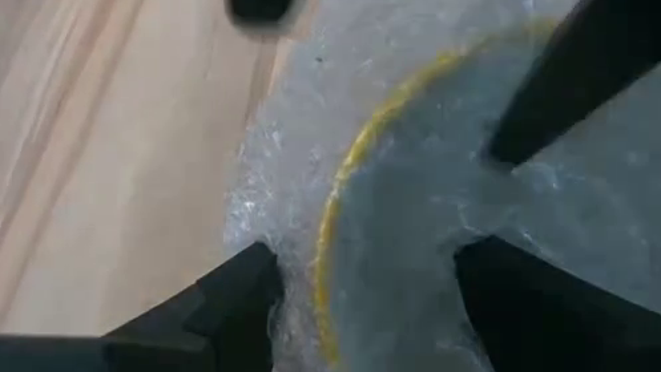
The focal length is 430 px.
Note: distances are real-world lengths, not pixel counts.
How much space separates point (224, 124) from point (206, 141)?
1.1 cm

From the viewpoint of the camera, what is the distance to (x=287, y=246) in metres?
0.093

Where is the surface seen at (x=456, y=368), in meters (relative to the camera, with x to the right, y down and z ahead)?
(0.027, 0.040, 0.094)

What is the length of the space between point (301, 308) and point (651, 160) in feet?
0.283

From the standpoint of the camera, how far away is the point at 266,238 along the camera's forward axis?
0.094m

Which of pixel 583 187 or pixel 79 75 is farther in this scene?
pixel 79 75

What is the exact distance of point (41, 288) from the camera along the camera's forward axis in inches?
6.35

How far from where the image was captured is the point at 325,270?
0.299 ft

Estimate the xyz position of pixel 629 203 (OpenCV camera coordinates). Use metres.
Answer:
(0.069, 0.004, 0.098)

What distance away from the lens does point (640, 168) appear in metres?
0.098

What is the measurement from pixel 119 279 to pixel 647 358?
0.544 feet

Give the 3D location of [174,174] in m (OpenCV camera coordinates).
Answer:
(-0.064, -0.005, 0.178)

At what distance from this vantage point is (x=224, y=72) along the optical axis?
0.192 meters

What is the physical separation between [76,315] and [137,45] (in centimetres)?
11.4

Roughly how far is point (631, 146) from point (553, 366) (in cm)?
5.8

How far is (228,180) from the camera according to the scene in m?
0.180

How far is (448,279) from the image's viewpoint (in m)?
0.095

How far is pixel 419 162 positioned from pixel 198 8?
0.153 meters

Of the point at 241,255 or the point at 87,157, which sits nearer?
the point at 241,255

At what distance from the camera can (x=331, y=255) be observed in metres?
0.091

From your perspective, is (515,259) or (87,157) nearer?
(515,259)
